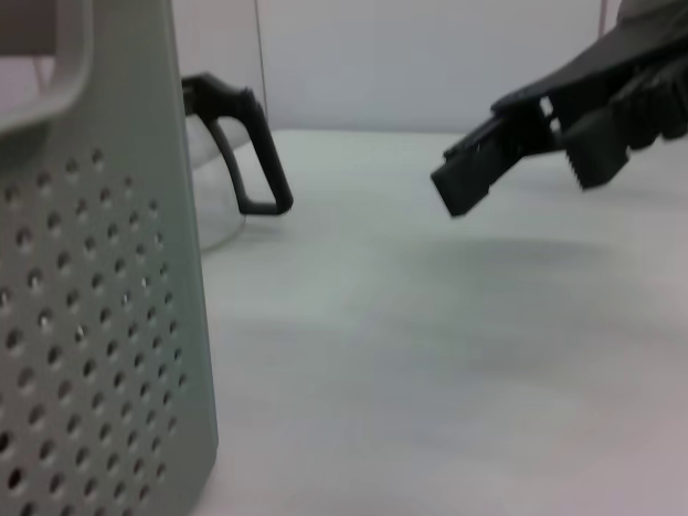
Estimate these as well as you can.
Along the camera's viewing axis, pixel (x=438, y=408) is 30 cm out.
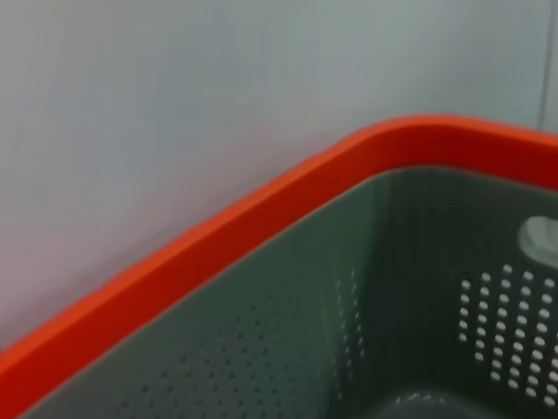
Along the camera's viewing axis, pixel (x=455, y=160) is 31 cm out.
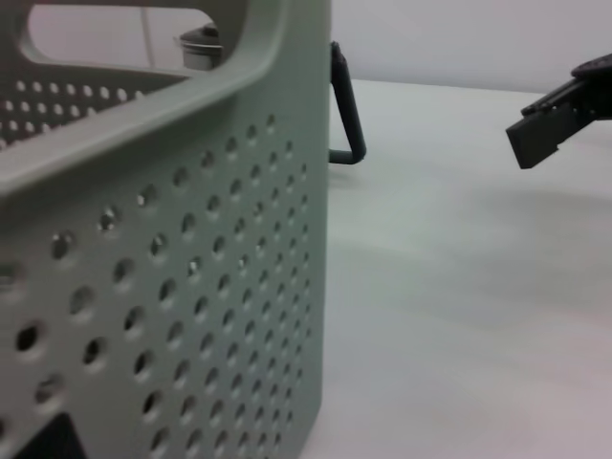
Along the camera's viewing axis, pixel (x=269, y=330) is 17 cm out.
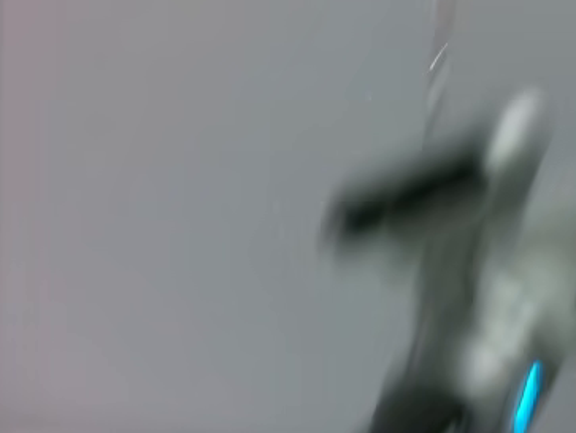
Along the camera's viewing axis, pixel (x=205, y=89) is 87 cm out.
